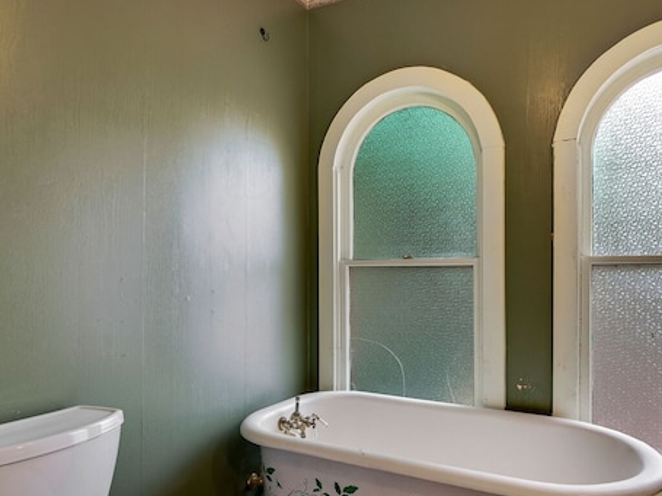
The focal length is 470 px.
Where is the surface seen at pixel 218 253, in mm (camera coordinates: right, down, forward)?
(-434, 27, 1884)

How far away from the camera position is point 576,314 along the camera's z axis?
68.8 inches

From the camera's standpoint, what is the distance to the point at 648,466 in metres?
1.23

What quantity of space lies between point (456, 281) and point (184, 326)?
1.17m

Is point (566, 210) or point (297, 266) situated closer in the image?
point (566, 210)

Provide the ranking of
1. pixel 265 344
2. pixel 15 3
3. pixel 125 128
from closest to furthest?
pixel 15 3, pixel 125 128, pixel 265 344

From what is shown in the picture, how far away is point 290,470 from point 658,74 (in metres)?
2.04

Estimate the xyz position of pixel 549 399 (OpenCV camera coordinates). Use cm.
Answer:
(89, 62, 180)

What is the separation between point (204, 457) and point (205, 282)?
0.67 m

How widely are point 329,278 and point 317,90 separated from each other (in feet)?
3.15

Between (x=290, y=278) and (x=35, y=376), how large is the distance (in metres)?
1.15

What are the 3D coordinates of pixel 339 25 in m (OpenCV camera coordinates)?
(0.05, -1.10, 2.38)

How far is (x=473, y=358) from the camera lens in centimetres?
201

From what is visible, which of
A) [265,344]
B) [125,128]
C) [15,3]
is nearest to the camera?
[15,3]

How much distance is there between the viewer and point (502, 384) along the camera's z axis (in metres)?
1.88

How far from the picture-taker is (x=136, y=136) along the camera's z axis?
161 centimetres

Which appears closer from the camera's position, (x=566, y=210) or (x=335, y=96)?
(x=566, y=210)

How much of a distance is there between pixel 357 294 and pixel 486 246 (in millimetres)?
708

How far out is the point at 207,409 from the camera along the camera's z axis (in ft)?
5.93

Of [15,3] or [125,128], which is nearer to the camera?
[15,3]

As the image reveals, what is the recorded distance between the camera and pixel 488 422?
1.79 meters

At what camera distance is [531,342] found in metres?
1.84

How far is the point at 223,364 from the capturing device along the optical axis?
6.18 feet
